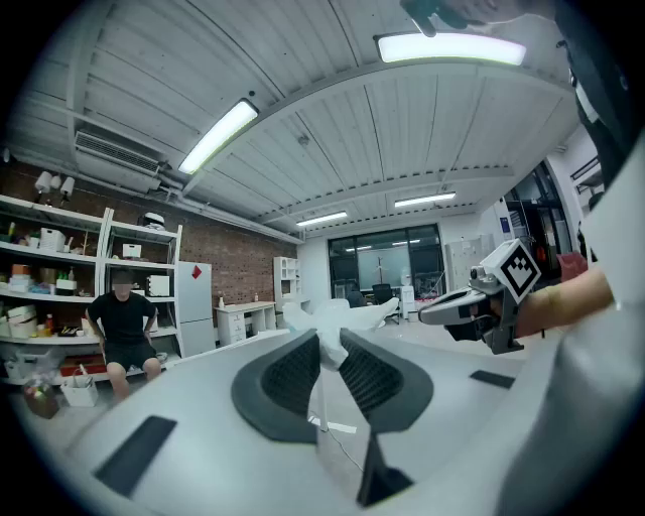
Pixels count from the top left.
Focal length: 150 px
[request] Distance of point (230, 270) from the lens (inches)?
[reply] 117.5 in
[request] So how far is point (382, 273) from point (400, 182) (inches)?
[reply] 99.5 in
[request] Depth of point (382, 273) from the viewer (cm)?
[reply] 416.5 cm
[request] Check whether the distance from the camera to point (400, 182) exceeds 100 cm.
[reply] Yes
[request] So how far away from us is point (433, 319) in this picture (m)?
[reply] 0.195 m
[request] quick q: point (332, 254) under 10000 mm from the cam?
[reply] Yes
